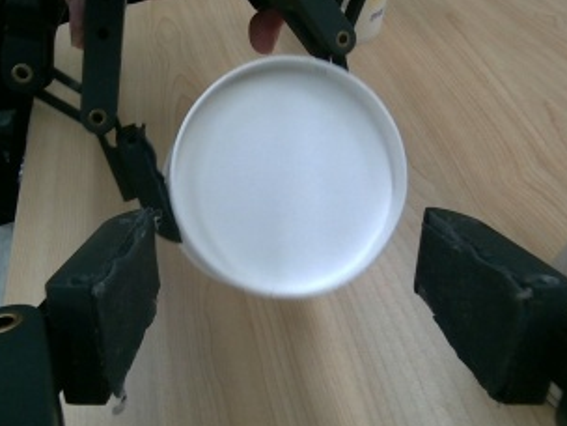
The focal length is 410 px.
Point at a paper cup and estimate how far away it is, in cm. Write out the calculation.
Pixel: (286, 170)
Opposite edges: (245, 288), (331, 65)
Apparent size = √((331 − 245)² + (288 − 65)²) = 239 px
True size ≈ 7.8 cm
Depth = focal length × true size ÷ apparent size = 410 × 7.8 ÷ 239 = 13.4 cm
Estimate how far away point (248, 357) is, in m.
0.193
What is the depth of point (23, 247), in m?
0.253
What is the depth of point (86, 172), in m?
0.281
